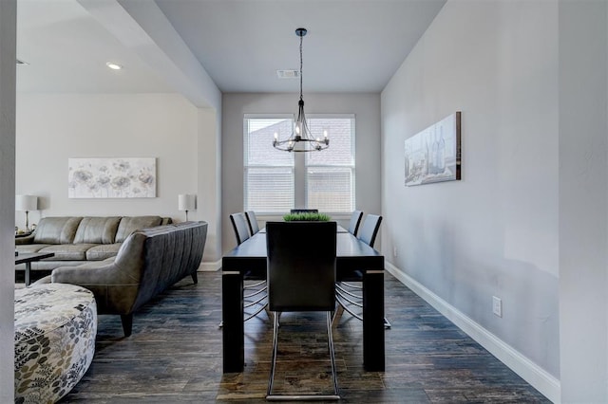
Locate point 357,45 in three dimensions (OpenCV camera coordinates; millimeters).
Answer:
(623, -1813, 3490)

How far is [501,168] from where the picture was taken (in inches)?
78.7

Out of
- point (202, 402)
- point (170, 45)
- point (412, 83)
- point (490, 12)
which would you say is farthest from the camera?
point (412, 83)

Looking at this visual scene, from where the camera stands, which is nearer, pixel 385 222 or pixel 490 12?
pixel 490 12

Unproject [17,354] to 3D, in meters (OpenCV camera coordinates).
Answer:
(-1.38, 0.73, 1.45)

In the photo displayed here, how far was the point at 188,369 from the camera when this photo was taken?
1.94 metres

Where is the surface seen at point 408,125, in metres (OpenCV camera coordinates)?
(1.29, -0.95, 3.72)

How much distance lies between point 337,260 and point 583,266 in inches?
46.5

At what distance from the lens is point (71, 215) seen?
4.84 meters

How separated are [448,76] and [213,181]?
3.43 meters

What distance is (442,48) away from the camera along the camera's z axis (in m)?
2.84

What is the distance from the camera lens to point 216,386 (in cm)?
176

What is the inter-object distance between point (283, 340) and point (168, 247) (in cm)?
135

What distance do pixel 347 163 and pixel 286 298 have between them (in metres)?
3.61

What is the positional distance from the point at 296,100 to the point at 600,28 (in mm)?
4365

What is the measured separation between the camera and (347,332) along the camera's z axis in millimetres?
2439

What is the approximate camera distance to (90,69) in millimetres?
3994

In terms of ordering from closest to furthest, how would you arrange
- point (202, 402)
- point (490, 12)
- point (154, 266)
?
point (202, 402), point (490, 12), point (154, 266)

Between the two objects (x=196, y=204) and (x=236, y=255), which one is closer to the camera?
(x=236, y=255)

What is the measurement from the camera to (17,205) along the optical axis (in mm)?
4660

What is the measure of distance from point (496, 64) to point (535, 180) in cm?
89

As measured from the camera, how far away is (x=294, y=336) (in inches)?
93.9

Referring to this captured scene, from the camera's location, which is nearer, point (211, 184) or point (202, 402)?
point (202, 402)
